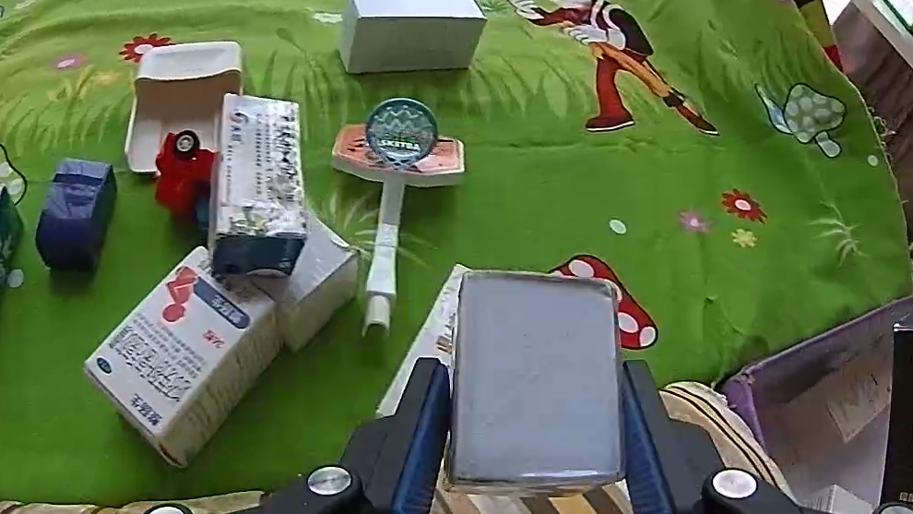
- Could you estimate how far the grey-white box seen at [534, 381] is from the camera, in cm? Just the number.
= 10.5
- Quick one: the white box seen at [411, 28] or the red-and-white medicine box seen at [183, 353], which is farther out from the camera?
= white box
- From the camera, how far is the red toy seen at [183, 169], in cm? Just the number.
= 21.7
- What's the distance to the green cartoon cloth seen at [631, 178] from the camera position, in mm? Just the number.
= 348
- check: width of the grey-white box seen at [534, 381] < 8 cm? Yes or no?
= Yes.
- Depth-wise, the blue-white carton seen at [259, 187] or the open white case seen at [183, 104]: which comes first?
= blue-white carton
